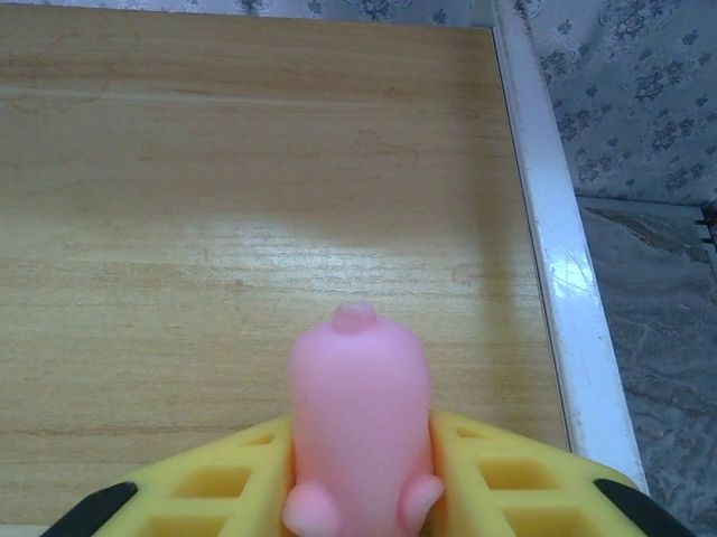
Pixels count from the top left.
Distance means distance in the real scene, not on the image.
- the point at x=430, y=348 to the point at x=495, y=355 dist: 1.7 centimetres
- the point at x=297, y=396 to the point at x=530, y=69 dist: 12.1 centimetres
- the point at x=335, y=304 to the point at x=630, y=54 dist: 45.7 centimetres
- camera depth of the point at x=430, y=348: 11.6 centimetres
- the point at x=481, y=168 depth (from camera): 14.8 centimetres
